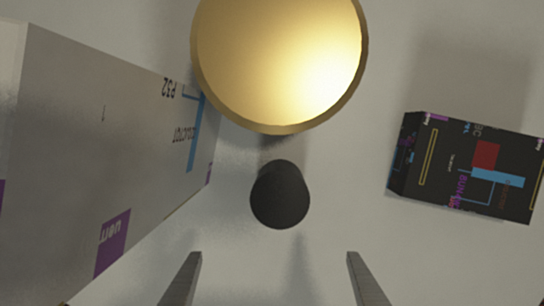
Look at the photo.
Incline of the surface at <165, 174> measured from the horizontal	90°
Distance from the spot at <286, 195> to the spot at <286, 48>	85 mm
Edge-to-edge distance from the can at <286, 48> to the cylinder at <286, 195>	21 mm
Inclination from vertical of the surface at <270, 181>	90°
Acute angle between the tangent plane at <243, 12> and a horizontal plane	0°
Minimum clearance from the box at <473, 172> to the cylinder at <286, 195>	58 mm
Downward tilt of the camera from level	85°
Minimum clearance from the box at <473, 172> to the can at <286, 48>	53 mm
